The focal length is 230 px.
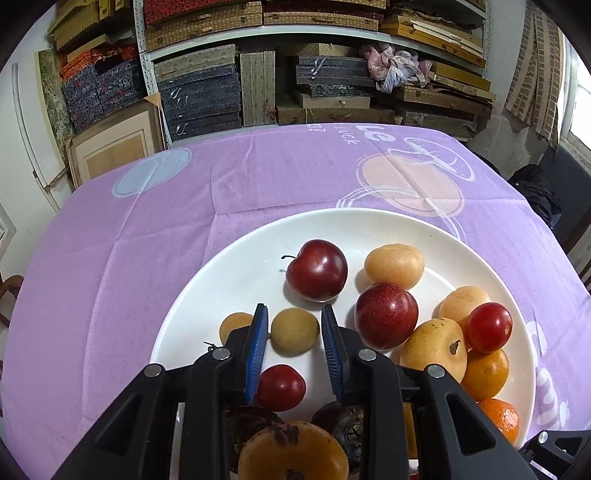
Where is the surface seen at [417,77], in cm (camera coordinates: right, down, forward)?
(60.2, -82.0, 82.2)

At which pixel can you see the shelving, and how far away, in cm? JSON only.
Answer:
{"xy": [293, 64], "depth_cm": 88.8}

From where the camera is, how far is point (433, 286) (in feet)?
0.52

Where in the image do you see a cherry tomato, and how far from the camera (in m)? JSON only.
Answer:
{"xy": [281, 387], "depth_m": 0.100}

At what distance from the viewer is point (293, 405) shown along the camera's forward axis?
0.10m

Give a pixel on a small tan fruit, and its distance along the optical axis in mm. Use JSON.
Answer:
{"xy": [294, 330], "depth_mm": 122}

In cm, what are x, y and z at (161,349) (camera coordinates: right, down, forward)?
(-7.9, 6.3, 10.8)

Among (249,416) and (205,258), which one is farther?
(205,258)

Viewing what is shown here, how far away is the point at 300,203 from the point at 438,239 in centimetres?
14.7

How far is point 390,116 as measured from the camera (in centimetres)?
104.6

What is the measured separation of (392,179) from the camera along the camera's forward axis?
287mm

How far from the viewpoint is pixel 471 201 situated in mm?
261

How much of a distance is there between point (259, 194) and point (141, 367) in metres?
0.22

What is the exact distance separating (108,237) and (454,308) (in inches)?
14.58

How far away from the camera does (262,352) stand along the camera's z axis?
0.10m

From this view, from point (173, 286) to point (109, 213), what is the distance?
212mm

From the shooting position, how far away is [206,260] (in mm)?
199

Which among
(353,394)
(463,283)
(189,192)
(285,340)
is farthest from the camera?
(189,192)

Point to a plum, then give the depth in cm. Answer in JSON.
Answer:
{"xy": [317, 269], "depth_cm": 13.8}

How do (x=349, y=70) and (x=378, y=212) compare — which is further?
(x=349, y=70)

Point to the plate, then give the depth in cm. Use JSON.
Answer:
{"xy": [233, 274], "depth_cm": 15.4}

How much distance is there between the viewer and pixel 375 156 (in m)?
0.34
